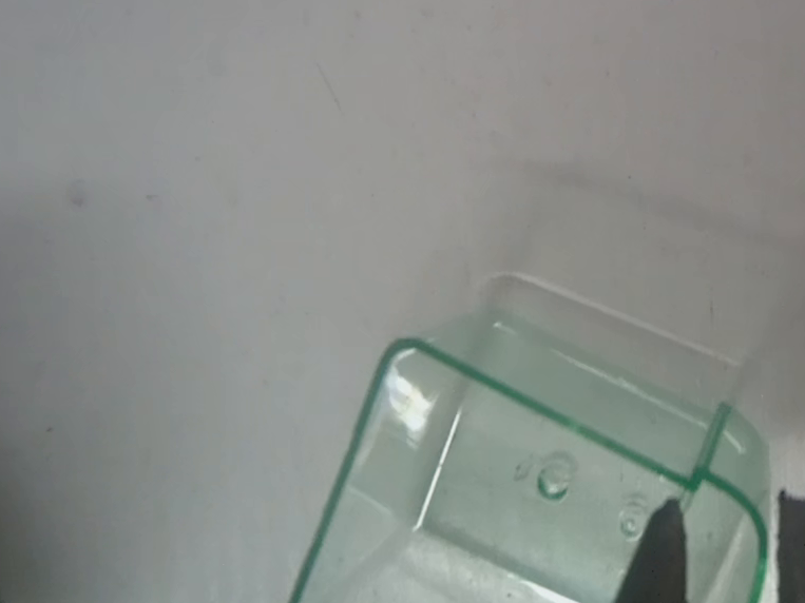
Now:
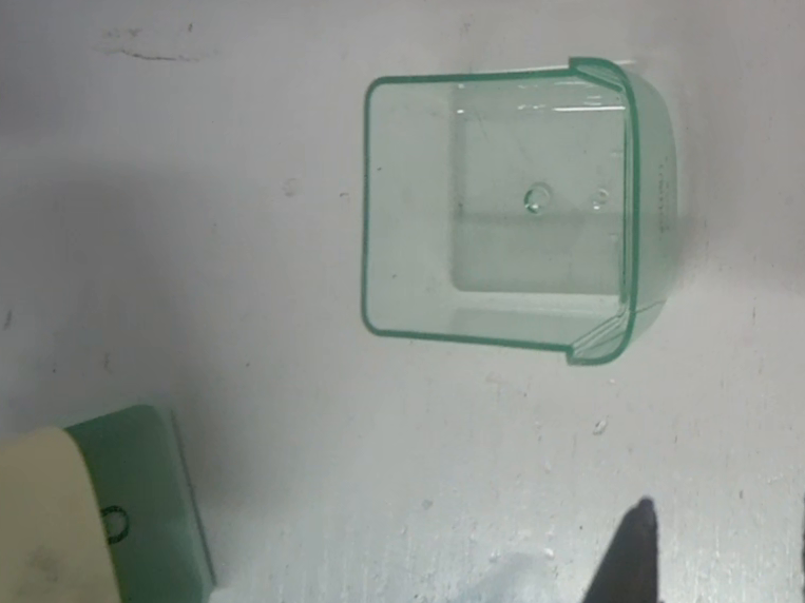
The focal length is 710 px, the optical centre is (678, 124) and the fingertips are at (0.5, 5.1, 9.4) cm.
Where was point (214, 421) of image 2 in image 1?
[14, 504]
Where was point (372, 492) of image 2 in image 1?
[237, 576]
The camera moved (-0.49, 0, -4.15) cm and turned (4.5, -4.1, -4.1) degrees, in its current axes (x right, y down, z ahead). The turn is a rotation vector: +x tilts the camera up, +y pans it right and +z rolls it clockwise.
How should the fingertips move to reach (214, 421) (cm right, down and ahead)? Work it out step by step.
In image 1: (14, 504)
Lens distortion: small
Without the rotation = (14, 504) rotated by (-4.5, 4.1, 4.1) degrees = (52, 505)
Shift in x = 52 - 214 = -162 px
Pixels from centre = 52 - 678 = -626 px
Depth = (focal length * move right - pixels from centre * move ahead) / shift = (710 * (-0.49) - (-626) * (-4.15)) / (-162) = (-347.9 - 2597.9) / (-162) = -2945.8 / (-162) = 18.2 cm
Right of the camera: about -12.0 cm
Down from the camera: about 7.1 cm
From the fingertips = (right, down, depth) - fingertips = (-12.0, 7.1, 18.2) - (0.5, 5.1, 9.4) = (-12.5, 2.0, 8.8) cm
Between the fingers? no
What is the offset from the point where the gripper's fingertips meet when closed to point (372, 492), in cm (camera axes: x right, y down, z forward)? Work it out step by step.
In image 1: (237, 576)
Lens distortion: small
Without the rotation = (237, 576) rotated by (-4.5, 4.1, 4.1) degrees = (251, 604)
Shift in x = 251 - 372 = -121 px
Pixels from centre = 251 - 678 = -427 px
Depth = (focal length * move right - pixels from centre * move ahead) / shift = (710 * (-0.49) - (-427) * (-4.15)) / (-121) = (-347.9 - 1772.05) / (-121) = -2119.95 / (-121) = 17.5 cm
Right of the camera: about -7.6 cm
Down from the camera: about 8.5 cm
From the fingertips = (right, down, depth) - fingertips = (-7.6, 8.5, 17.5) - (0.5, 5.1, 9.4) = (-8.1, 3.4, 8.1) cm
Between the fingers? no
